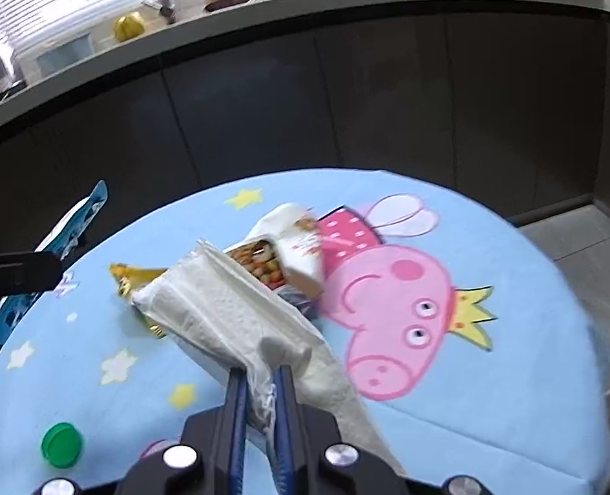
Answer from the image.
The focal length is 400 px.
### Compute the depth of point (503, 319) in camera coordinates. In metres, please. Number only.
0.268

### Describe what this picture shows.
A gripper holds a white tissue above a round table with a light blue cartoon pig cover, where snack packaging and a green cap lie, with dark cabinets behind.

### I'd like the distance from the camera to the point at pixel (283, 257). In metres, please. Number only.
0.309

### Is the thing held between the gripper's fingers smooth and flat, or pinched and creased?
Pinched and creased

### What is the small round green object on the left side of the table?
It looks like a plastic bottle cap.

